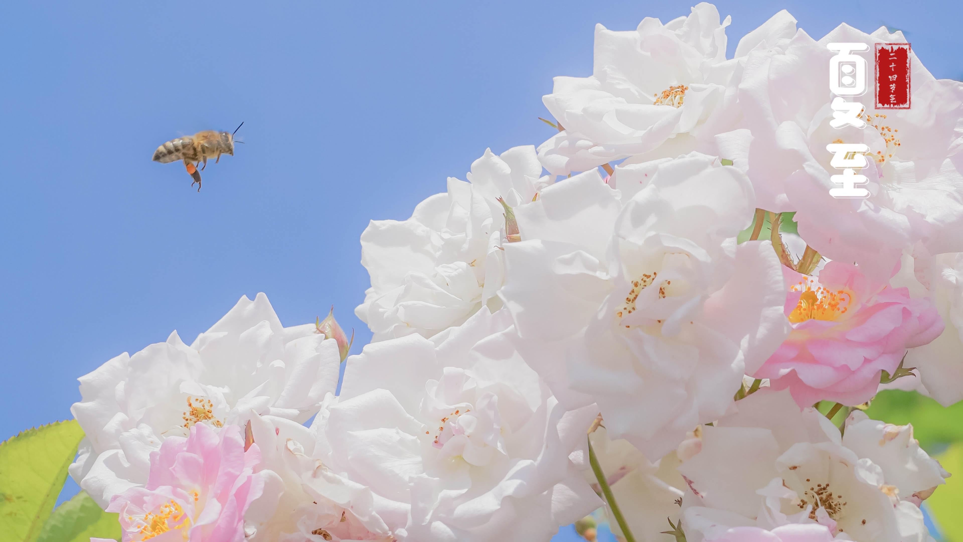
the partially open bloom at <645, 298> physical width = 0.043m.
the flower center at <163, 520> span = 0.012m.
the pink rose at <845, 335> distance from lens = 0.163m.
